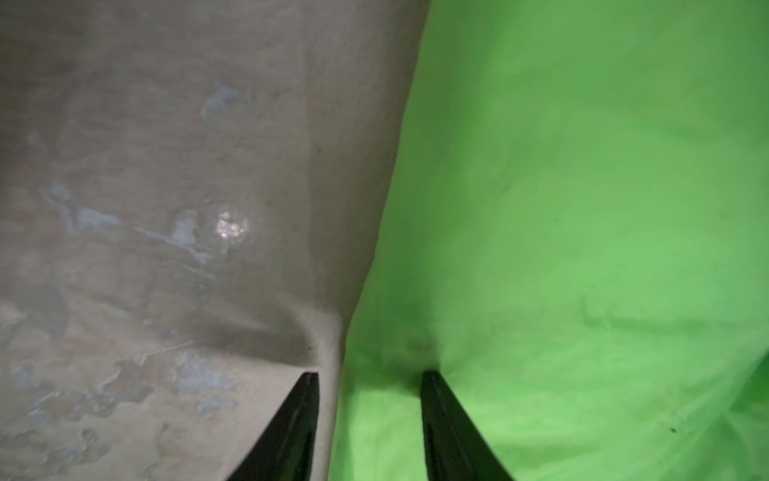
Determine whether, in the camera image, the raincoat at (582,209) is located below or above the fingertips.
Above
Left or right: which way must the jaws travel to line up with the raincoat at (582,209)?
Right
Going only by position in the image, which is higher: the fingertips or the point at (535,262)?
The point at (535,262)
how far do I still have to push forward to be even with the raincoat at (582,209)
Around 0.010 m
